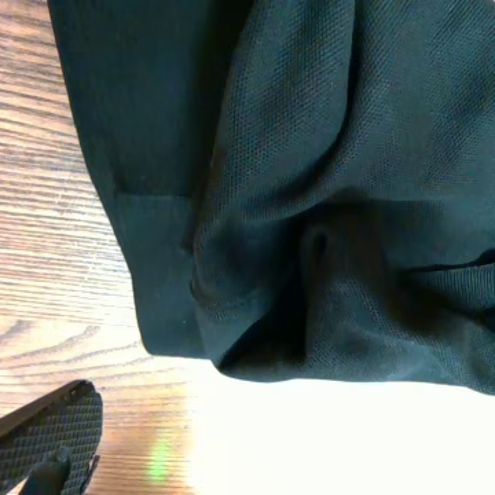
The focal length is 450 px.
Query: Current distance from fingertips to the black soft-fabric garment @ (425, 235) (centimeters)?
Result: about 9.3 centimeters
